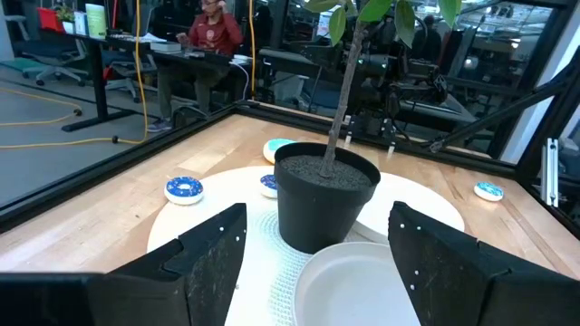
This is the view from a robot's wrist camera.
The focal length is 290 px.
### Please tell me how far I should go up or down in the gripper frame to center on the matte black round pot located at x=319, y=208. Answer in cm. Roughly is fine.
In the end effector's frame, the vertical correction needed to align with the matte black round pot located at x=319, y=208 is 9 centimeters down.

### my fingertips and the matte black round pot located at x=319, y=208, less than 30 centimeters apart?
Yes

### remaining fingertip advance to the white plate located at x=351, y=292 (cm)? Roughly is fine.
14 centimeters from the fingertips.

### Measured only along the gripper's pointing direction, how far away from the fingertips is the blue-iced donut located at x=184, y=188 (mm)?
Looks like 258 millimeters.

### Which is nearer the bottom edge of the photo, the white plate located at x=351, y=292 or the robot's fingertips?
The white plate located at x=351, y=292 is nearer the bottom of the photo than the robot's fingertips.

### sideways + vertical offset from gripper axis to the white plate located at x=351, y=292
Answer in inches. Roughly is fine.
The sideways and vertical offset from the gripper's axis to the white plate located at x=351, y=292 is 2 inches right and 6 inches down.

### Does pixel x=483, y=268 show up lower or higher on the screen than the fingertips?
In the image, pixel x=483, y=268 appears lower than the fingertips.

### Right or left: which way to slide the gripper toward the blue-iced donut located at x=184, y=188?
For the blue-iced donut located at x=184, y=188, it's left.

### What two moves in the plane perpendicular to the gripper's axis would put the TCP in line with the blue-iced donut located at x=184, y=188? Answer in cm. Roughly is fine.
To center the blue-iced donut located at x=184, y=188 on the tool axis, the gripper moves 15 centimeters left and 10 centimeters down.

